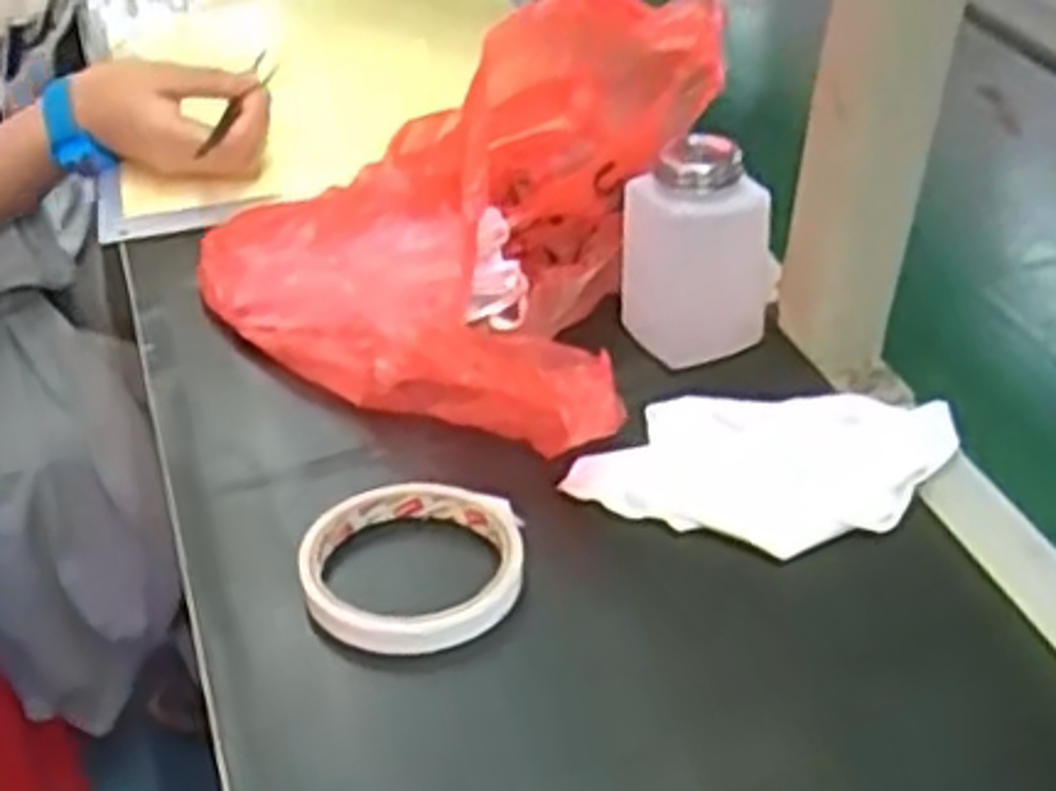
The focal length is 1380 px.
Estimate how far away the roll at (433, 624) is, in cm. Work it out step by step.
Edge pixels: (297, 570), (524, 570)
Real size: about 9.2 cm
Apparent size = 524 - 297 = 227 px
Distance from the camera = focal length * real size / apparent size = 1380 * 9.2 / 227 = 55.9 cm
